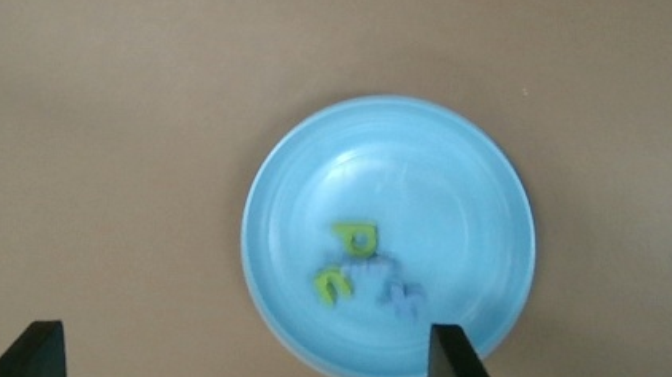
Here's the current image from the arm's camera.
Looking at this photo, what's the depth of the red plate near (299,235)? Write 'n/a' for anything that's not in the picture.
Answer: n/a
